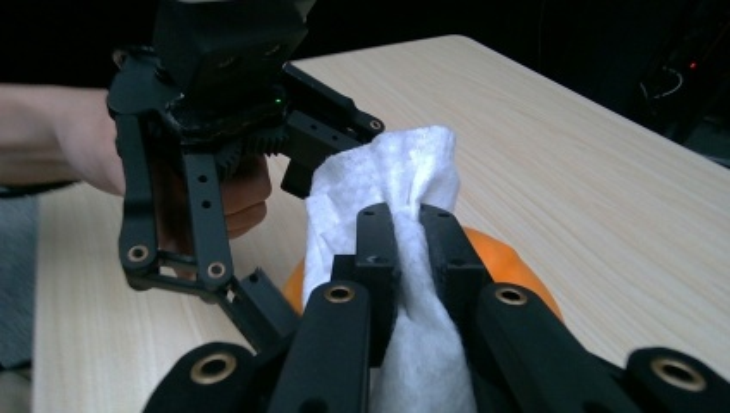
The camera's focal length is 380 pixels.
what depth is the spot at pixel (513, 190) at about 0.35 meters
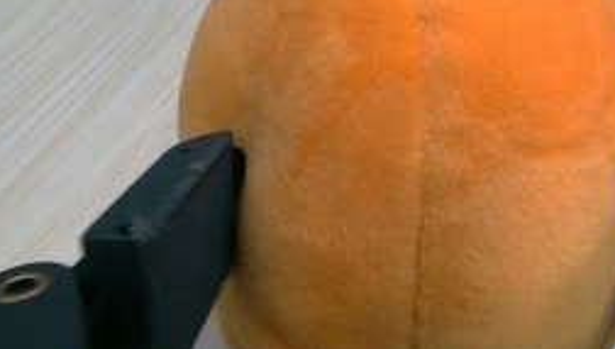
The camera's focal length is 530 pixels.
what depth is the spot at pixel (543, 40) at about 0.07 meters
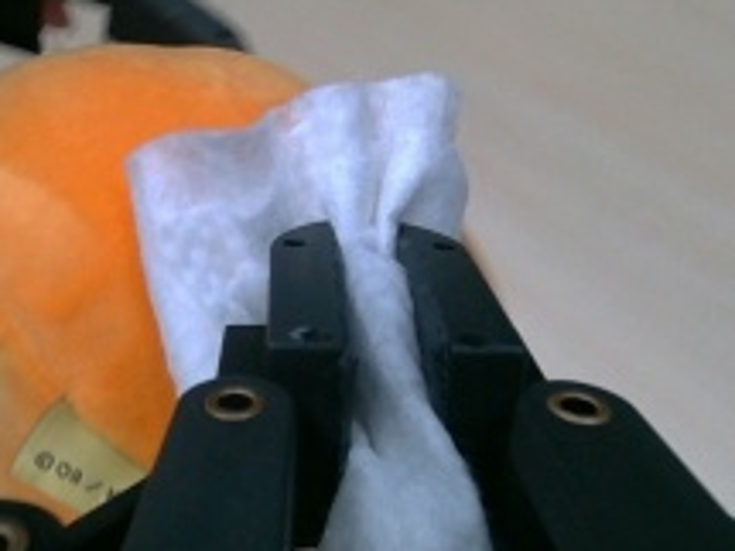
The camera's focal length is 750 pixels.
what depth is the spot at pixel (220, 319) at about 0.09 meters
